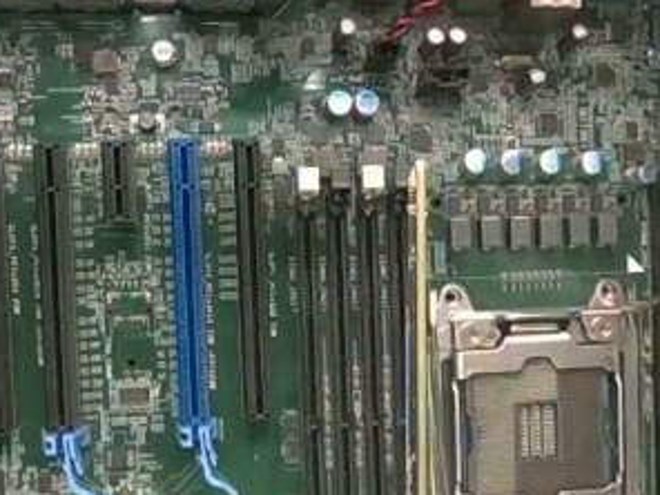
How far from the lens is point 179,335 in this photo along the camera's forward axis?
0.922 ft

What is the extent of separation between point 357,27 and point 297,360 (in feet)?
0.368

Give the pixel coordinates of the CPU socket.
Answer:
(536, 422)

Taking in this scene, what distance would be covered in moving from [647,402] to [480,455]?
65mm

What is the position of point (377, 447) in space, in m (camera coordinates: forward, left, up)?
(0.290, -0.016, -0.067)

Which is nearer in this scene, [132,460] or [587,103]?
[132,460]

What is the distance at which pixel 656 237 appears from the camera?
0.303m

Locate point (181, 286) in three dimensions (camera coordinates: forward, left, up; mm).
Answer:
(280, 46, -13)

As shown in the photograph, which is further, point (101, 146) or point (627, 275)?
point (627, 275)

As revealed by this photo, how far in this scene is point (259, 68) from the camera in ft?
0.966

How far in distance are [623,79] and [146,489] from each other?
8.46 inches

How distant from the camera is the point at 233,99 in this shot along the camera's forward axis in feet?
0.962

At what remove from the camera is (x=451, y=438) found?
0.293 m

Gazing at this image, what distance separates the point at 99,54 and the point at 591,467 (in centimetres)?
21.5

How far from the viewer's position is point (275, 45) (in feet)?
0.970

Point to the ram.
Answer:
(422, 371)

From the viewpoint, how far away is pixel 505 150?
0.302 metres

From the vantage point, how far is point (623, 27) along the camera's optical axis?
0.310 m
